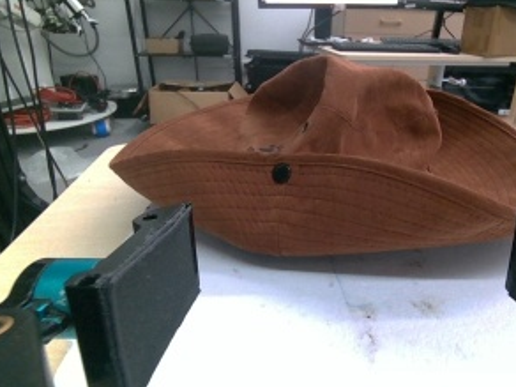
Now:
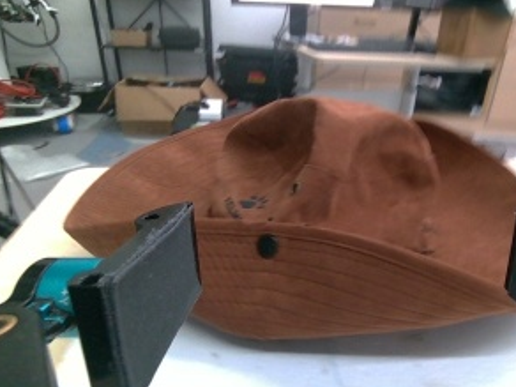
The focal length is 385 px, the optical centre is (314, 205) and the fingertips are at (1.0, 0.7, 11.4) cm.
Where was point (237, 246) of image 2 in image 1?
[255, 175]
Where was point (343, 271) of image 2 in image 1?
[347, 187]
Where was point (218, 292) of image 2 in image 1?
[238, 212]
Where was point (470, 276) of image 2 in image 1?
[457, 187]
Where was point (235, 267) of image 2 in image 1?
[254, 192]
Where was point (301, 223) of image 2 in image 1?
[311, 152]
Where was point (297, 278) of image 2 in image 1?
[307, 197]
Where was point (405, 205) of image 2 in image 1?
[410, 152]
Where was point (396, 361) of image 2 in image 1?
[396, 280]
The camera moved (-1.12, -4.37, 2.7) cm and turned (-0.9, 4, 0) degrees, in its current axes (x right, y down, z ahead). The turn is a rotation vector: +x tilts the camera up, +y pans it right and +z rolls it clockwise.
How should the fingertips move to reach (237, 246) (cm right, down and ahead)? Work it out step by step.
In image 1: (255, 175)
Lens distortion: small
With the camera's turn undone = (255, 175) rotated by (0.9, -4, 0) degrees = (227, 168)
Parallax in y = 168 − 246 = -78 px
Pixels from centre = 168 − 205 = -37 px
Depth = (focal length × move down − pixels from centre × move ahead) / parallax = (385 × (-4.37) − (-37) × 2.7) / (-78) = (-1682.45 − (-99.9)) / (-78) = -1582.55 / (-78) = 20.3 cm
Right of the camera = (x − centre x) × depth / focal length = (237 − 314) × 20.3 / 385 = -4.1 cm
Down from the camera = (y − centre y) × depth / focal length = (246 − 205) × 20.3 / 385 = 2.2 cm
Offset = (right, down, depth) − fingertips = (-4.1, 2.2, 20.3) − (1.0, 0.7, 11.4) = (-5.1, 1.5, 8.9) cm
Between the fingers? no
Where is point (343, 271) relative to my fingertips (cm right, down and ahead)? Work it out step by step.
In image 1: (347, 187)
Lens distortion: small
With the camera's turn undone = (347, 187) rotated by (0.9, -4, 0) degrees = (320, 181)
Parallax in y = 181 − 271 = -90 px
Pixels from centre = 181 − 205 = -24 px
Depth = (focal length × move down − pixels from centre × move ahead) / parallax = (385 × (-4.37) − (-24) × 2.7) / (-90) = (-1682.45 − (-64.8)) / (-90) = -1617.65 / (-90) = 18.0 cm
Right of the camera = (x − centre x) × depth / focal length = (343 − 314) × 18.0 / 385 = 1.4 cm
Down from the camera = (y − centre y) × depth / focal length = (271 − 205) × 18.0 / 385 = 3.1 cm
Offset = (right, down, depth) − fingertips = (1.4, 3.1, 18.0) − (1.0, 0.7, 11.4) = (0.4, 2.4, 6.6) cm
Between the fingers? no
